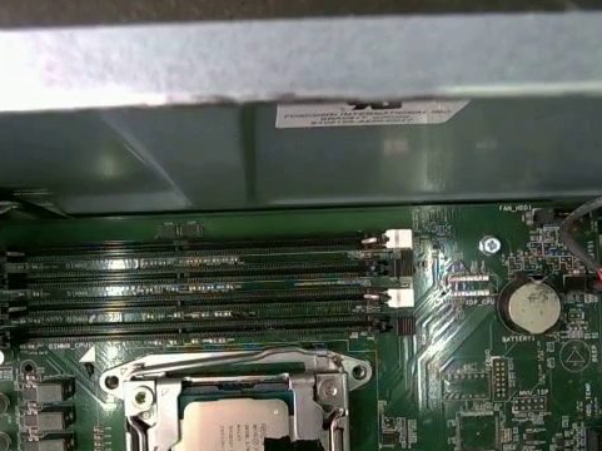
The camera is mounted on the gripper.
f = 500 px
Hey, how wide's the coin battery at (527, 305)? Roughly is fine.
Approximately 1 inch.
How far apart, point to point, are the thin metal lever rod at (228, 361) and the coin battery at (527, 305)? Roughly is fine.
Approximately 4 inches.
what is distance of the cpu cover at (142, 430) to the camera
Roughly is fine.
Approximately 7 inches.
